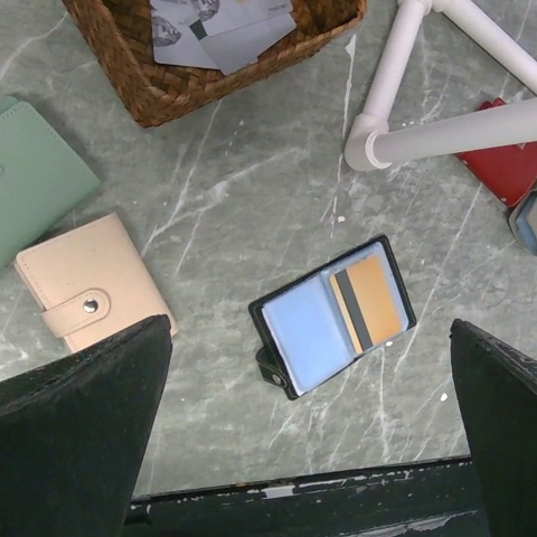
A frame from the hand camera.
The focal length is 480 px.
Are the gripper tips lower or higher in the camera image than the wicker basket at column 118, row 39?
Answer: Lower.
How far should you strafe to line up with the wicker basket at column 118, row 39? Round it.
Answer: Left: 12 cm.
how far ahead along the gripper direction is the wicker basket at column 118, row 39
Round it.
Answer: Roughly 21 cm.
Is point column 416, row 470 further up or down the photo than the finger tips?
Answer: Down.
